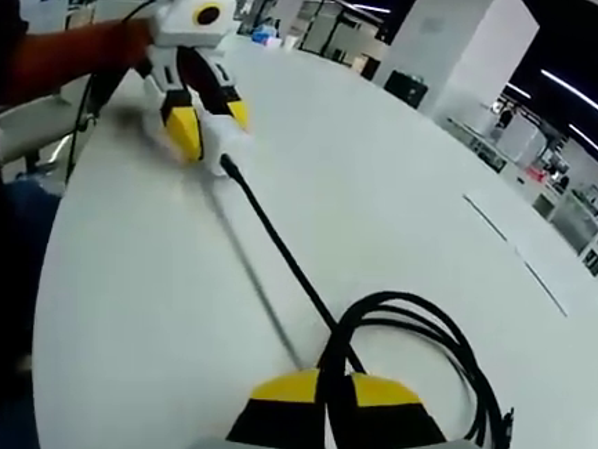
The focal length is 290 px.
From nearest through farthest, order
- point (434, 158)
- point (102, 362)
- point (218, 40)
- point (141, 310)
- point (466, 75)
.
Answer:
point (102, 362) < point (141, 310) < point (218, 40) < point (434, 158) < point (466, 75)

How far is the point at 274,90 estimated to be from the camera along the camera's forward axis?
0.562 m

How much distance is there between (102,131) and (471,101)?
3178mm

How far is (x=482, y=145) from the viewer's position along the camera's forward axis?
2.257m

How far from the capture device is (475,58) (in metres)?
2.089

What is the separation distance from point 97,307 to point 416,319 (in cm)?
20.9

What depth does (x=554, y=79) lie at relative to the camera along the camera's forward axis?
286.3 cm

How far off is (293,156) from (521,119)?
2396mm

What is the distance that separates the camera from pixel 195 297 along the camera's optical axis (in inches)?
6.08

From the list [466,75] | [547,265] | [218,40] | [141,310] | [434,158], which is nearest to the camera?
[141,310]

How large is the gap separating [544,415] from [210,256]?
12.26 inches

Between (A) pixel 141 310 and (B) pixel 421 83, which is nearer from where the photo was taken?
(A) pixel 141 310

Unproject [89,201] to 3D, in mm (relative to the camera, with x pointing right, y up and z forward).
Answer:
(-160, 20, 177)

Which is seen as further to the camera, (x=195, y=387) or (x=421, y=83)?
(x=421, y=83)

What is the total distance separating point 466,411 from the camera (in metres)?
0.141

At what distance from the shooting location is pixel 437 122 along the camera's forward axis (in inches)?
98.23

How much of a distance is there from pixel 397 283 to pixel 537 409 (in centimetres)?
18.4

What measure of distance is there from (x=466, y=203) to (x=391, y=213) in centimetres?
24.3

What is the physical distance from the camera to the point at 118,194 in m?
0.194

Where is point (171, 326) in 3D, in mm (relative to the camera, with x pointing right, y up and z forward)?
(-68, -52, 135)

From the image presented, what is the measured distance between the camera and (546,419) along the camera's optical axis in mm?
139

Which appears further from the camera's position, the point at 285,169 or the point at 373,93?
the point at 373,93

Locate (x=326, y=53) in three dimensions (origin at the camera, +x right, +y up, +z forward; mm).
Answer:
(519, 3990, 5877)
